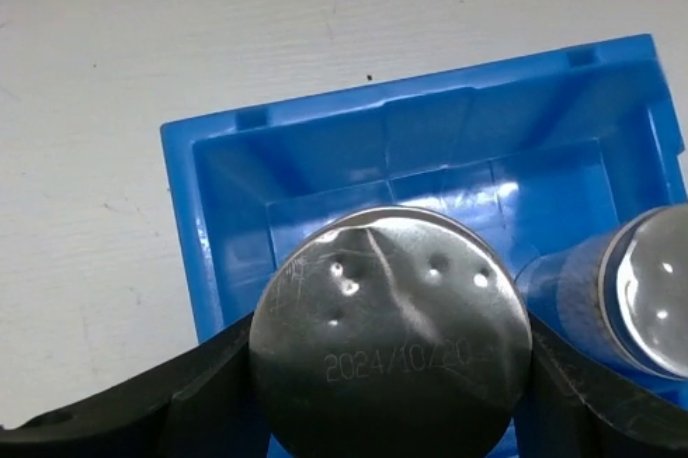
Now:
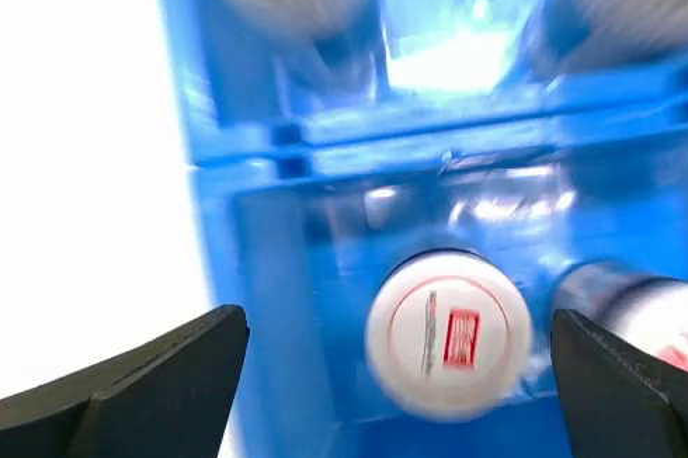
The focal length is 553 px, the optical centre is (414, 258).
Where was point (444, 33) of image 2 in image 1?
hidden
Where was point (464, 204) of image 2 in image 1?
hidden
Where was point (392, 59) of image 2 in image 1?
hidden
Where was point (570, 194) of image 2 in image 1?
hidden
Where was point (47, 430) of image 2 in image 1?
on the gripper
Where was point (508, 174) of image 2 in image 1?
hidden
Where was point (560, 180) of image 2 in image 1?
hidden
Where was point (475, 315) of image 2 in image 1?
out of view
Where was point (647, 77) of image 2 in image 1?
hidden
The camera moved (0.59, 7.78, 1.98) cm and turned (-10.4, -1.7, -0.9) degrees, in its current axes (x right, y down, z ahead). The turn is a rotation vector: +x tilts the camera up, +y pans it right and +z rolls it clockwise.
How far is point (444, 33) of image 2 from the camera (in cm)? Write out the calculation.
In image 1: hidden, so can't triangulate
Depth by eye ≈ 29.9 cm
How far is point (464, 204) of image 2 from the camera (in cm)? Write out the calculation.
In image 1: hidden, so can't triangulate
Depth by eye ≈ 30.6 cm
